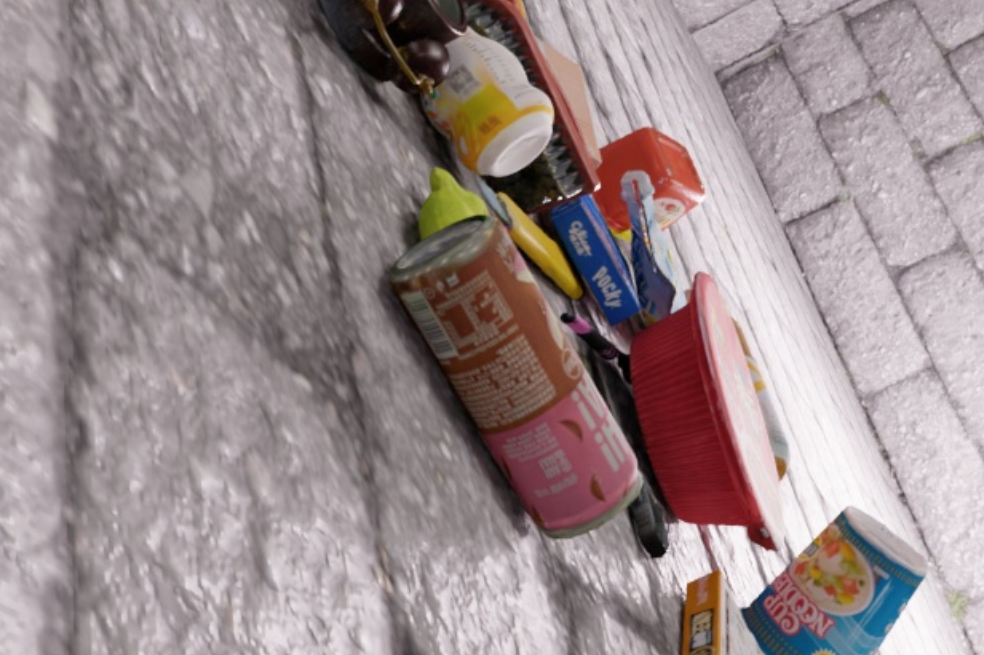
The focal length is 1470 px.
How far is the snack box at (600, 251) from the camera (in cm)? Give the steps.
Opposite edges: (566, 201), (630, 319)
True size across the view ≈ 9.4 cm
Size in pixels = sqrt((630 - 566)^2 + (319 - 201)^2) = 134 px
Depth = focal length * true size / size in pixels = 1470 * 9.4 / 134 = 103.1 cm
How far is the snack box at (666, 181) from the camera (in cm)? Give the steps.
Opposite edges: (596, 192), (706, 192)
True size across the view ≈ 9.0 cm
Size in pixels = 706 - 596 = 110 px
Depth = focal length * true size / size in pixels = 1470 * 9.0 / 110 = 120.3 cm
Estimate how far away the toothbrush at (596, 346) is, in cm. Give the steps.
Opposite edges: (560, 313), (629, 374)
True size across the view ≈ 5.9 cm
Size in pixels = sqrt((629 - 560)^2 + (374 - 313)^2) = 92 px
Depth = focal length * true size / size in pixels = 1470 * 5.9 / 92 = 94.3 cm
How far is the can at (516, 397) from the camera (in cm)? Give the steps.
Opposite edges: (434, 234), (606, 523)
True size across the view ≈ 15.4 cm
Size in pixels = sqrt((606 - 434)^2 + (523 - 234)^2) = 336 px
Depth = focal length * true size / size in pixels = 1470 * 15.4 / 336 = 67.4 cm
